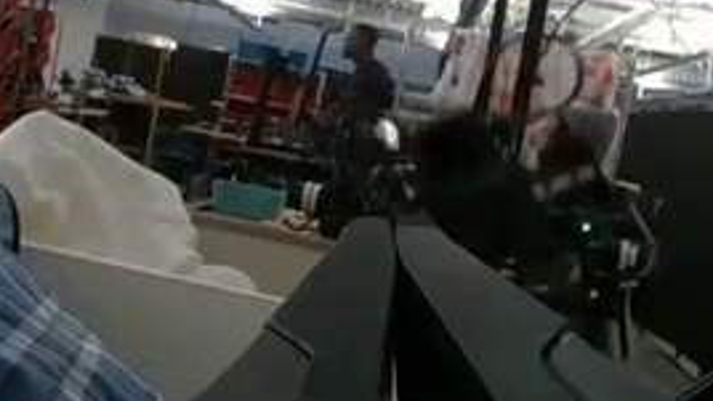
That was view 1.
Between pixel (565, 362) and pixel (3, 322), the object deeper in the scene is pixel (3, 322).
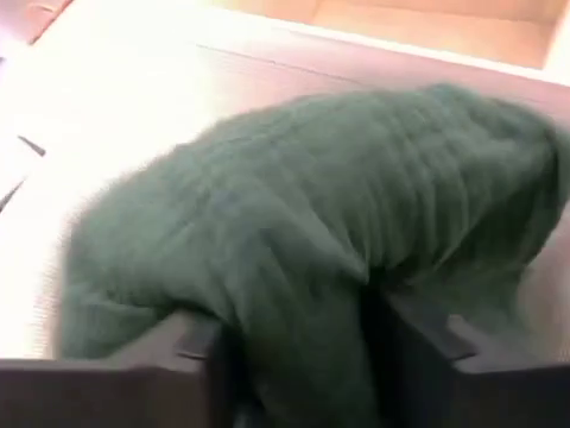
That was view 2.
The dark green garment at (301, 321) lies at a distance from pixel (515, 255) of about 73 millimetres.
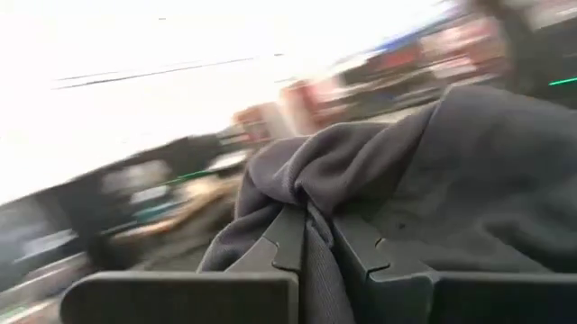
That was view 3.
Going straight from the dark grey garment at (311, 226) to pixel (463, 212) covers 60 millimetres.
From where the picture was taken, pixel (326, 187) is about 92 millimetres away.
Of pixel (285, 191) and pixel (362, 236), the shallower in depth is pixel (362, 236).
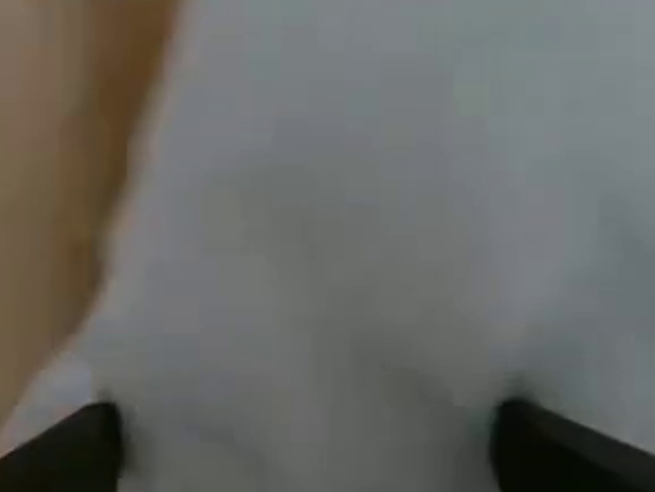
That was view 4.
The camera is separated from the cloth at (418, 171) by 106 millimetres.
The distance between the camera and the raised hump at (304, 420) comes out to 108 millimetres.
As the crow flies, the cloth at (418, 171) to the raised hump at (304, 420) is 40 millimetres.
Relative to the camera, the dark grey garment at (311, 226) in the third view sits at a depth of 89 millimetres.
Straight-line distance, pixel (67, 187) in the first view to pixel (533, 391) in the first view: 394 millimetres.
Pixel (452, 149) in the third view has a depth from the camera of 106 millimetres.
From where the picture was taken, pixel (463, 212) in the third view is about 106 millimetres away.
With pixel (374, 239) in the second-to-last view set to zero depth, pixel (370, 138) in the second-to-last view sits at 32 millimetres.
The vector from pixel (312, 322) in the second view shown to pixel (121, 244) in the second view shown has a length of 46 millimetres.
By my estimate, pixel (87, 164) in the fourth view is 107 millimetres from the camera.
